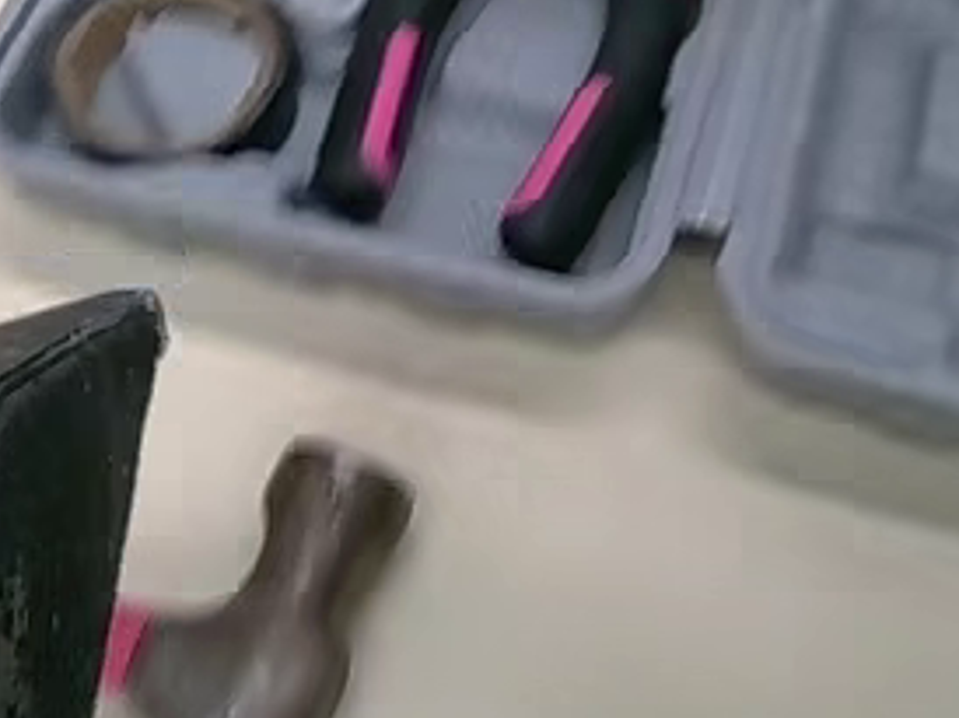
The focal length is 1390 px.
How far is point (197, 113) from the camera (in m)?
0.233
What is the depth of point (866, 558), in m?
0.199
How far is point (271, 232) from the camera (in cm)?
21.3
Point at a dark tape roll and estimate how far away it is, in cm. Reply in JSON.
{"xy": [92, 40], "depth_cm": 23.8}
